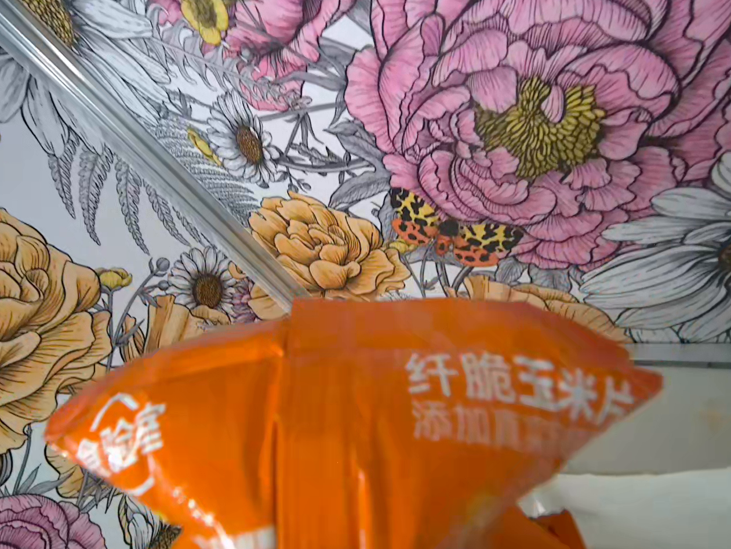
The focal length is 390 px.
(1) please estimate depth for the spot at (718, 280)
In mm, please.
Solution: 409 mm
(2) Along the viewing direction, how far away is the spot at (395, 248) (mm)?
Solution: 554 mm
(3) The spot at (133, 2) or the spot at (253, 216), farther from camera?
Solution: The spot at (253, 216)
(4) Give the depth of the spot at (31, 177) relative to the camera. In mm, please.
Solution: 467 mm
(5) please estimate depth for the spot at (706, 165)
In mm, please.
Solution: 337 mm
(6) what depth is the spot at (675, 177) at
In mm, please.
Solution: 351 mm
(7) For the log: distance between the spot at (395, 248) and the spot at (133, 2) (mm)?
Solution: 406 mm
